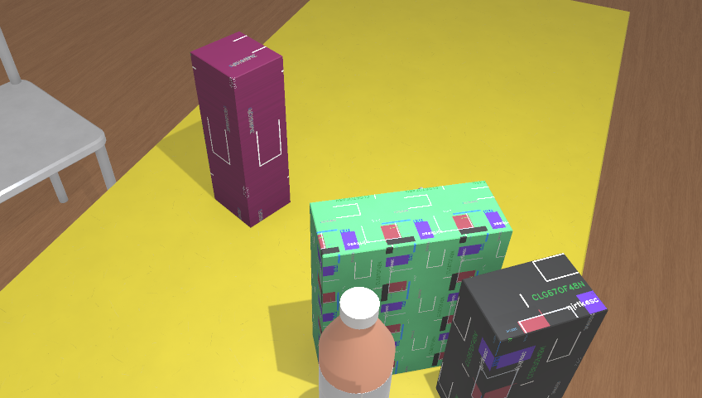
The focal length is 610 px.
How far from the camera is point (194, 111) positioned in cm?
96.0

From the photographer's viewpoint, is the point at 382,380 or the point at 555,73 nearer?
the point at 382,380

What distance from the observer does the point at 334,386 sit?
495 millimetres

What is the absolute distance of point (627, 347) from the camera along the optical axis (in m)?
1.69

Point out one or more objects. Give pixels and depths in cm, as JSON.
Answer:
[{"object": "box", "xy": [244, 124], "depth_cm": 67.6}, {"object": "bottle", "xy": [356, 350], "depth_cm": 47.1}]

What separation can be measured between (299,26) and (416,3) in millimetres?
260

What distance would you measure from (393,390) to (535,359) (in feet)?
0.57

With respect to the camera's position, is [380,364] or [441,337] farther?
[441,337]

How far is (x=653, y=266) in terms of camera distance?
1907 millimetres

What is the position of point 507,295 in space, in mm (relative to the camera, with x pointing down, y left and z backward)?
(78, -127, -493)

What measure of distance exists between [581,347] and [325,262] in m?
0.23

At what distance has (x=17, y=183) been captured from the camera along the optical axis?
1.43 meters

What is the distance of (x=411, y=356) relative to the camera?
61.8cm

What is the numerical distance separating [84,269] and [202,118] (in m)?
0.23

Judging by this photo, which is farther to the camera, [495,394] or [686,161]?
[686,161]

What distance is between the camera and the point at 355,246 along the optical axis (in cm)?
49.4

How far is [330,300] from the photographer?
0.53 metres

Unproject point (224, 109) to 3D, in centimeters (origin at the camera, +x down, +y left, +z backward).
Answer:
(-9.8, 13.9, -67.4)
